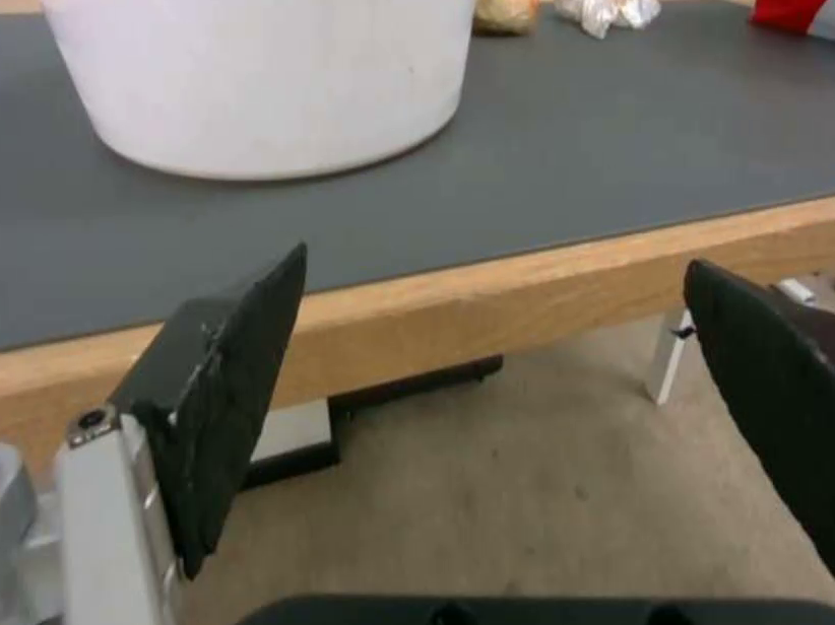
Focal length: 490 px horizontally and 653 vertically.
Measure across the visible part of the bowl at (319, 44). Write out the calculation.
Physical size ≈ 17.2 cm
Edge pixels: (57, 44), (468, 44)
Size in pixels = 468 - 57 = 411 px
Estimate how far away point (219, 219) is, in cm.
18.6
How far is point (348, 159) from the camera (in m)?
0.211
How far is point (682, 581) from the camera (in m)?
0.917
